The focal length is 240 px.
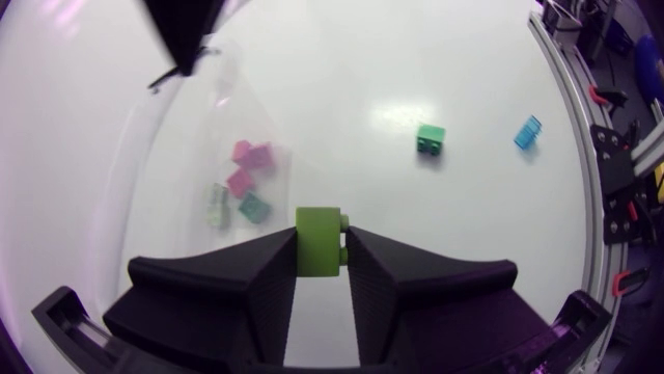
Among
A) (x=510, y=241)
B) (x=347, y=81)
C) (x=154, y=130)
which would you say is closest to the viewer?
(x=510, y=241)

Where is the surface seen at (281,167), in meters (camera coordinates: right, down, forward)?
(-0.056, -0.002, 0.323)

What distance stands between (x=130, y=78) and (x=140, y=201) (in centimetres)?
31.4

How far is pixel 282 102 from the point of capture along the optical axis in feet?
1.24

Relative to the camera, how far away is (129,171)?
453 millimetres

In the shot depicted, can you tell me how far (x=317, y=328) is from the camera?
0.744 feet

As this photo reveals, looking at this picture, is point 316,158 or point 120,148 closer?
point 316,158

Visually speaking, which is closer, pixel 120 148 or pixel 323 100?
pixel 323 100

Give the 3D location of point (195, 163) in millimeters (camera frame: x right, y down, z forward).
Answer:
(-240, -11, 400)

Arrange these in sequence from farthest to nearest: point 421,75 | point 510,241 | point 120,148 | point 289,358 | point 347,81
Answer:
point 120,148 > point 347,81 > point 421,75 > point 289,358 > point 510,241

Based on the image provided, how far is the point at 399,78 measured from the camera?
0.32 meters

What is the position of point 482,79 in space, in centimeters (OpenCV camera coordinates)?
(23.8, -13.3, 27.1)

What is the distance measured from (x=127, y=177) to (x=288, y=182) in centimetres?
47.1

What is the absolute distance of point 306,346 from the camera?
0.725ft

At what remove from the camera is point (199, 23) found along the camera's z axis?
9.3cm

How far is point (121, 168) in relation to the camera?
43.0cm

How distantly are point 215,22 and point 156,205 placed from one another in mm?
413

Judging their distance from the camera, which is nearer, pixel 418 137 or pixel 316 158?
pixel 418 137

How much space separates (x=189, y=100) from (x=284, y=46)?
0.28 metres

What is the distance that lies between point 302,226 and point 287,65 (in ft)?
1.28

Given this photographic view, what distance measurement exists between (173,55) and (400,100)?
0.28m

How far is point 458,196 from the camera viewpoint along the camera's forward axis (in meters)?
0.23

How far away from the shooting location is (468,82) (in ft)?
0.91
